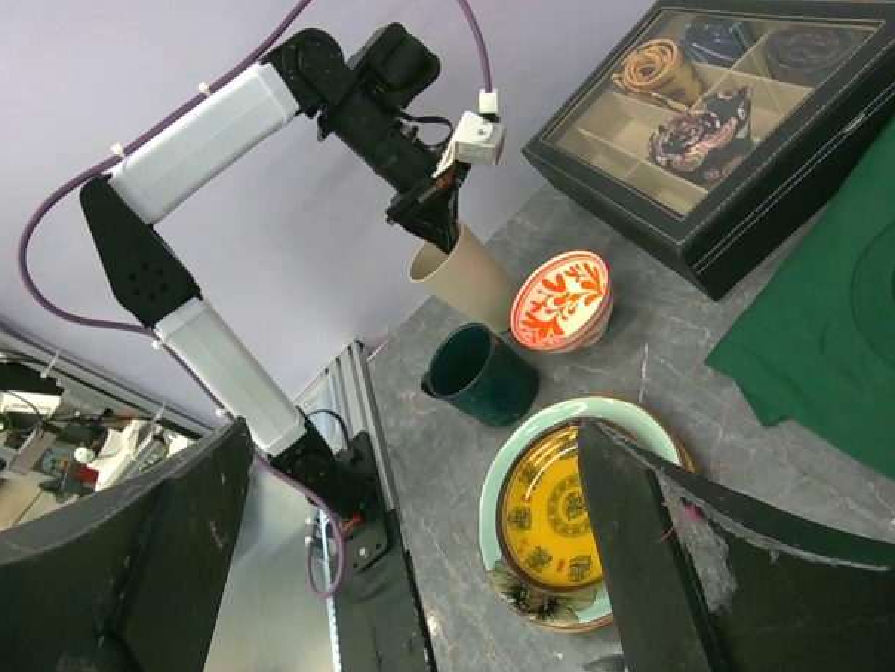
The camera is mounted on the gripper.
I want to know the distance between the gripper fingertips and the pale green plate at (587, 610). Use metres.
Around 0.350 meters.
I want to know the distance between the gripper fingertips and the green cloth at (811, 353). Use metres.
Around 0.388 meters.
